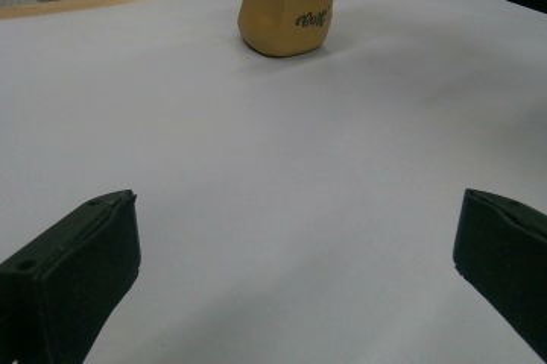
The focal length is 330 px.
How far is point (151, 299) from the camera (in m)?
0.136
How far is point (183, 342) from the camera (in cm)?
12.6
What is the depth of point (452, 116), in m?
0.256
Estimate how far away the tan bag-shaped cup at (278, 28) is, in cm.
29.6
